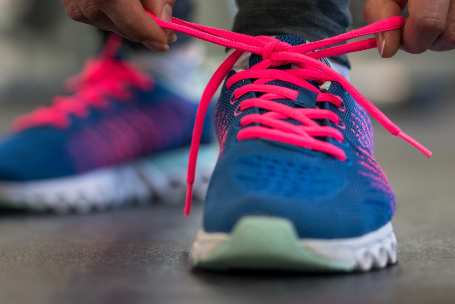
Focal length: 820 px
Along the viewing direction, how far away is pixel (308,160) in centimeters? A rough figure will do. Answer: The camera is 43cm from pixel (308,160).
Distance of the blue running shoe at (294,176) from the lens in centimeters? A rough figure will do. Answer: Approximately 42cm.
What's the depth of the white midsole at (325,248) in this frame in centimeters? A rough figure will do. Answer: Somewhere near 40cm.
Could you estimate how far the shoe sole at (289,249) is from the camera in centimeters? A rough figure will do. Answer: Approximately 38cm.
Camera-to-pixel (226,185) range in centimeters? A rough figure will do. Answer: About 42cm from the camera.
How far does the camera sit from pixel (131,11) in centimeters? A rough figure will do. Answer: About 44cm from the camera.
